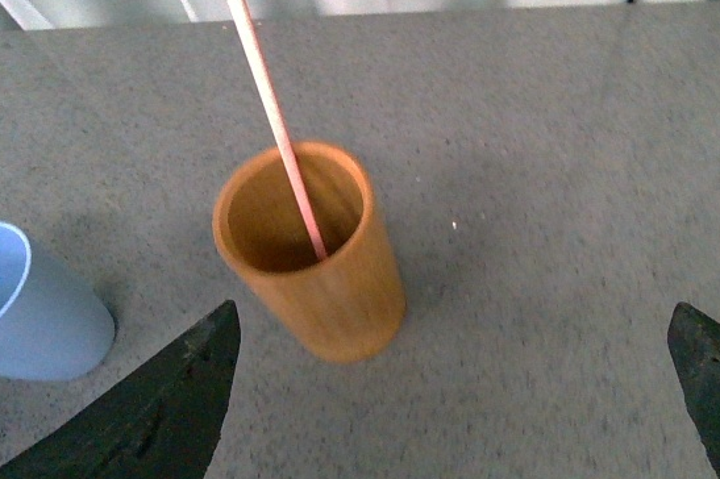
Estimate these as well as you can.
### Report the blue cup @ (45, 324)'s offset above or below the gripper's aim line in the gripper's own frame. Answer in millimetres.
down: 141

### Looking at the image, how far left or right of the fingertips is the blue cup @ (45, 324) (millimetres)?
left: 212

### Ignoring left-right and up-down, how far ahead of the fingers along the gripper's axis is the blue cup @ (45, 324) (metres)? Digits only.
0.145

